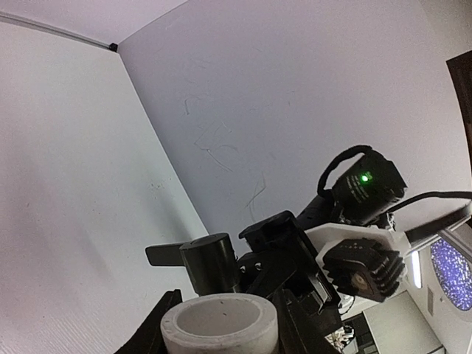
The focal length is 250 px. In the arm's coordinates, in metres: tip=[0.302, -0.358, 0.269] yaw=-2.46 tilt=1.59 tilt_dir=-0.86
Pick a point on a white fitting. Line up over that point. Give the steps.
White fitting: pixel (223, 324)
Spot straight below the gripper: (6, 337)
Gap right in the picture ≈ -0.002 m
Gap up in the picture ≈ -0.014 m (as if seen from straight overhead; perspective puts the point's pixel above the landing spot)
Picture right, in the arm's axes = (cos(yaw), sin(yaw)) = (cos(-2.46), sin(-2.46)) = (-0.777, -0.630)
Picture up, in the arm's axes = (-sin(yaw), cos(yaw)) = (0.630, -0.777)
Move = gap right * picture right + gap up * picture up = -0.002 * (-0.777, -0.630) + (-0.014) * (0.630, -0.777) = (-0.007, 0.012) m
Goal = tip + move = (0.302, -0.358) + (-0.007, 0.012) = (0.295, -0.346) m
Distance to move = sqrt((-0.007)^2 + 0.012^2) = 0.014 m
Lined up to begin with (within 0.02 m)? 0.014 < 0.02, so yes
